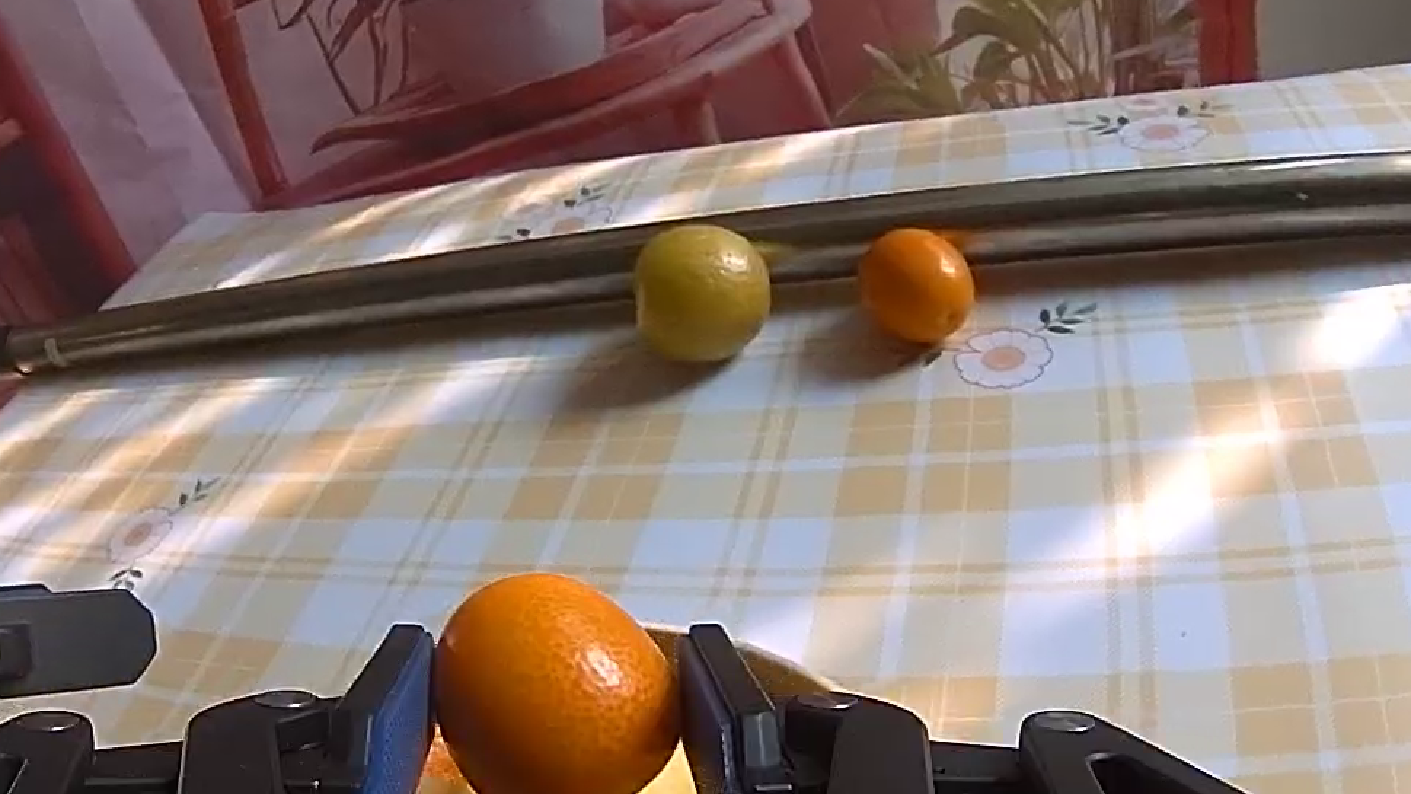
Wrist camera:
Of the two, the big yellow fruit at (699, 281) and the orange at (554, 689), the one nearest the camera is the orange.
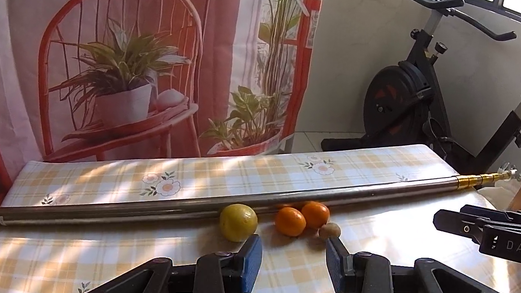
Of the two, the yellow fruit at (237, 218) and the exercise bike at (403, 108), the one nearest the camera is the yellow fruit.
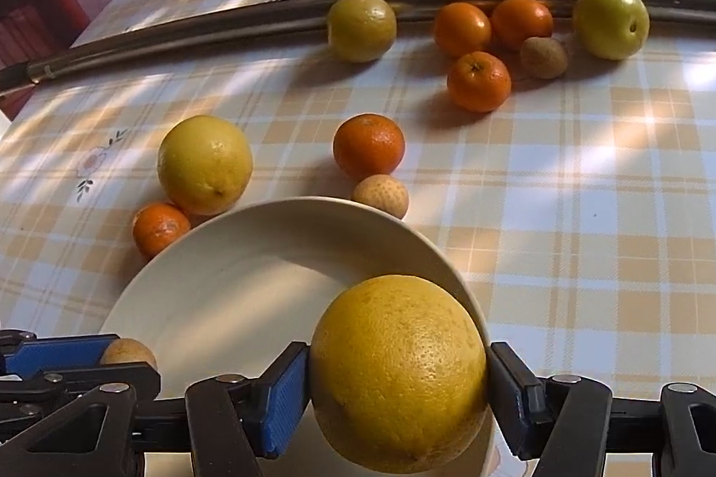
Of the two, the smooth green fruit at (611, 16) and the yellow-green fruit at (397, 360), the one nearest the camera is the yellow-green fruit.
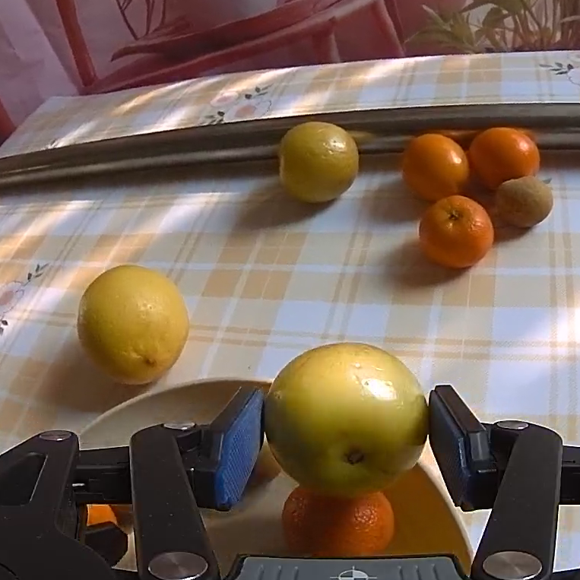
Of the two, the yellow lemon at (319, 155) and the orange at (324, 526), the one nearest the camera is the orange.
